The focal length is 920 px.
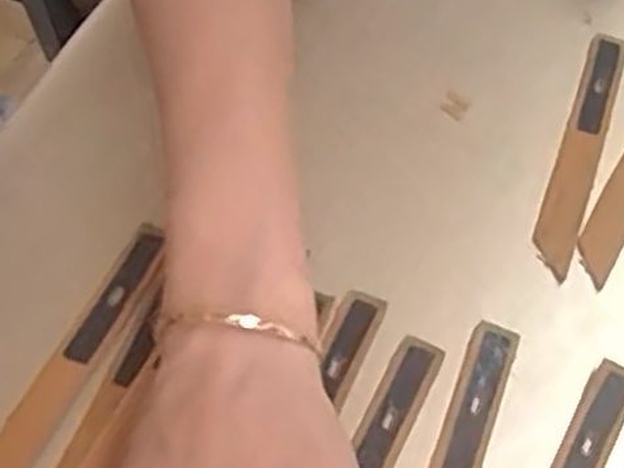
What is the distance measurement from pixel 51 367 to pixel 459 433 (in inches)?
5.68

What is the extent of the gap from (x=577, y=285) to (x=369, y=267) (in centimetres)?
8.1

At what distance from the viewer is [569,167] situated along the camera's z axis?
370 millimetres

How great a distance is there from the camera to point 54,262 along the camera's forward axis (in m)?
0.37

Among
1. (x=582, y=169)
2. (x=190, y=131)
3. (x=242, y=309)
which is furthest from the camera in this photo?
(x=582, y=169)

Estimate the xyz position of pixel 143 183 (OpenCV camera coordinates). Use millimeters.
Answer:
(-65, -20, 374)

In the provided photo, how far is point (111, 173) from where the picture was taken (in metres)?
0.38

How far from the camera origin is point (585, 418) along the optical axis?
0.32 m

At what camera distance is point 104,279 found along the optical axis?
35.9 centimetres

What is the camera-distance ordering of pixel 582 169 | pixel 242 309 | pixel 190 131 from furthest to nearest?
pixel 582 169, pixel 190 131, pixel 242 309

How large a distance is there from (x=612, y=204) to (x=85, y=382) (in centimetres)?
21.0

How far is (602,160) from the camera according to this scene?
371 mm

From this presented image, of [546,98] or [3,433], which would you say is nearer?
[3,433]

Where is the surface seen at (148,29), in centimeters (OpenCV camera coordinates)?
(-5.9, -7.5, 34.3)

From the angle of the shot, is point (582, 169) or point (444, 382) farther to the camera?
point (582, 169)

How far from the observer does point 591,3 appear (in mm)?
415

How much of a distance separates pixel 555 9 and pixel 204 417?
0.882 ft

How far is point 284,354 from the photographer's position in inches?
11.01

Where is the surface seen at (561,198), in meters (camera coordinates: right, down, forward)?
(0.101, -0.014, 0.363)

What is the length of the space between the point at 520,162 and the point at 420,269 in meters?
0.07

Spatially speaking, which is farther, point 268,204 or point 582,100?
point 582,100

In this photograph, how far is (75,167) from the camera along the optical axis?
385 mm

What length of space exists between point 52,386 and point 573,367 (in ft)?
0.60
